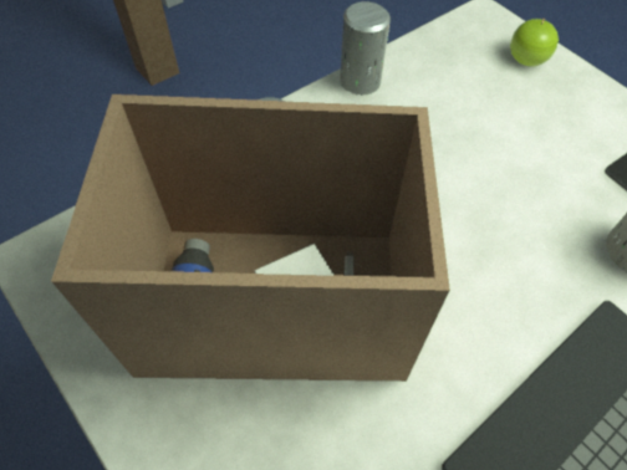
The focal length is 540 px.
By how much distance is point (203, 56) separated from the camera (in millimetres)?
2078

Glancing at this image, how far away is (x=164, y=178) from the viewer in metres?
0.606

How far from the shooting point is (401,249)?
0.590 m

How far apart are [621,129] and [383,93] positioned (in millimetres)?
373

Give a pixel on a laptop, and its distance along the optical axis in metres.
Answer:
(608, 446), 0.540 metres

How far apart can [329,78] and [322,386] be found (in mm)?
498

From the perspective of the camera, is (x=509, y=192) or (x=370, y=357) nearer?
(x=370, y=357)

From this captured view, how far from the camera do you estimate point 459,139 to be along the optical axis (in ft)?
2.605

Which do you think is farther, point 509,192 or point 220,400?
point 509,192

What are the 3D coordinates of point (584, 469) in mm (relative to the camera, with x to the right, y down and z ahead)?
(276, 240, 529)

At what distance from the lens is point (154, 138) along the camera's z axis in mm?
554

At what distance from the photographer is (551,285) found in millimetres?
659

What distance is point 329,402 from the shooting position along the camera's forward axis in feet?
1.900

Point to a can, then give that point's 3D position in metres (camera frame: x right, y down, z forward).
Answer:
[363,47], at (0.072, -0.266, 0.765)

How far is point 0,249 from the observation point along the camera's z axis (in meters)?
0.684

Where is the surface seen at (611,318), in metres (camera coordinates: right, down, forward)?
(0.356, 0.100, 0.621)

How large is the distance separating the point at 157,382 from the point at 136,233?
165 mm

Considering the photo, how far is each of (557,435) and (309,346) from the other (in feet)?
0.932
